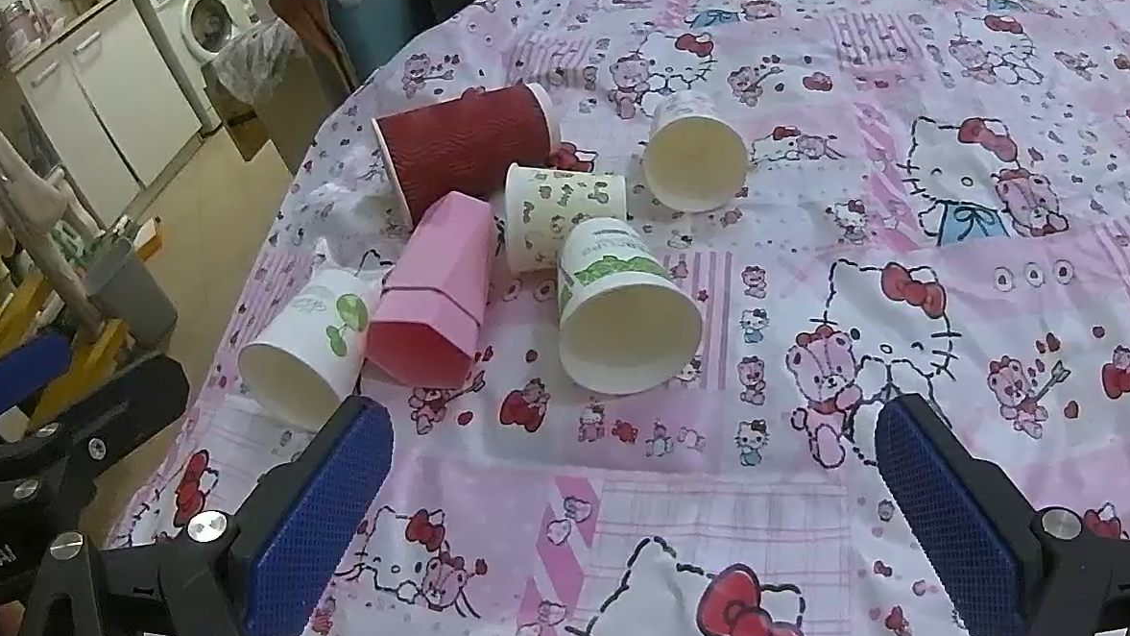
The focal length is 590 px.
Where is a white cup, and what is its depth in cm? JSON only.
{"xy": [627, 324], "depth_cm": 28.4}
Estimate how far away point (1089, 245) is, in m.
0.294
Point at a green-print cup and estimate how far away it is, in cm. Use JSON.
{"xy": [301, 367], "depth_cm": 26.7}
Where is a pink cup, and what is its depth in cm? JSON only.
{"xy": [424, 329], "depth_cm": 29.7}
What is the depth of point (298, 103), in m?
0.811
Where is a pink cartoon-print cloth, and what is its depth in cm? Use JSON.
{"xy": [1043, 194], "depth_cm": 33.5}
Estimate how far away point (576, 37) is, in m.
0.628
